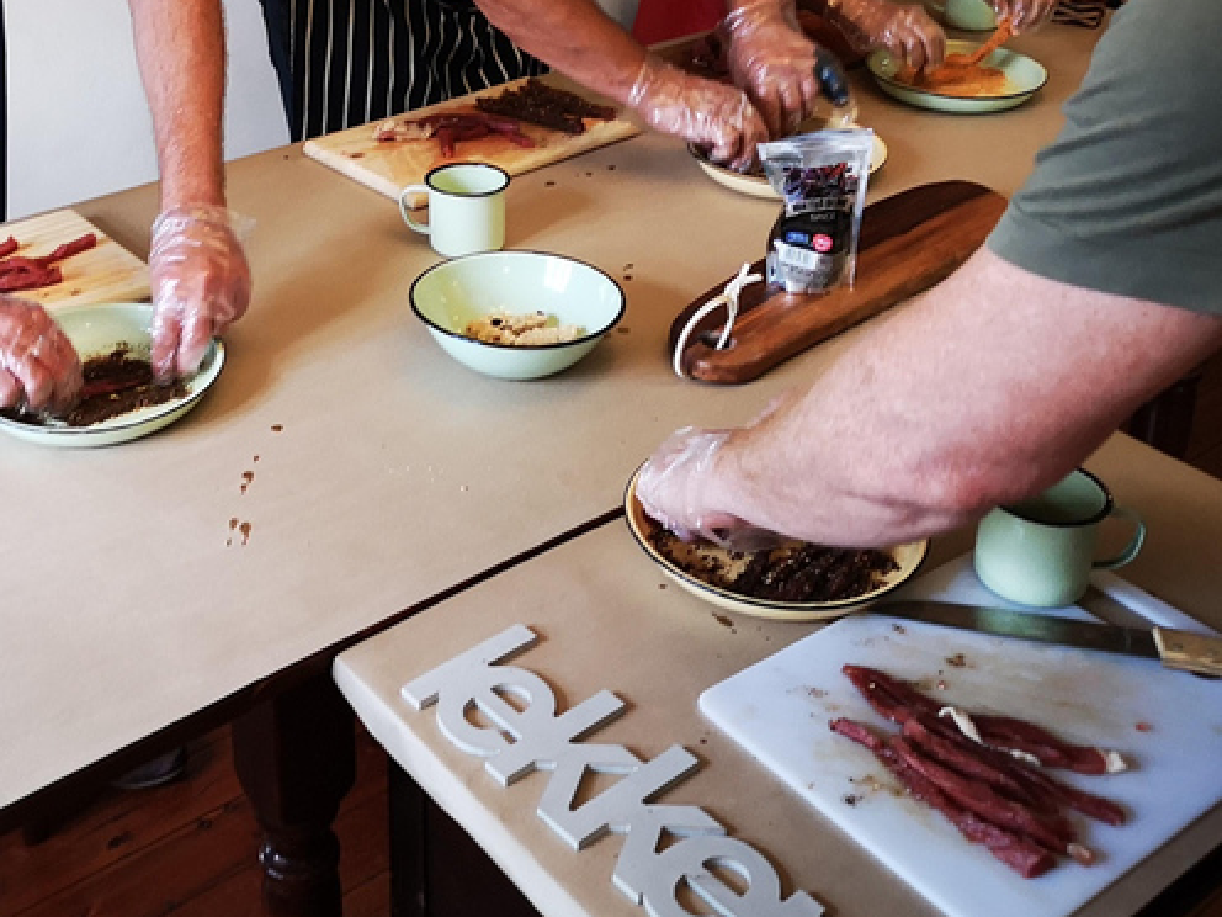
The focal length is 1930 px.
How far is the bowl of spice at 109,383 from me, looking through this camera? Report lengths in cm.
155.0cm

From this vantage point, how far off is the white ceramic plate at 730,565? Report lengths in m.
1.356m

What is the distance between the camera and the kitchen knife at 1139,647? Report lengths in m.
1.267m

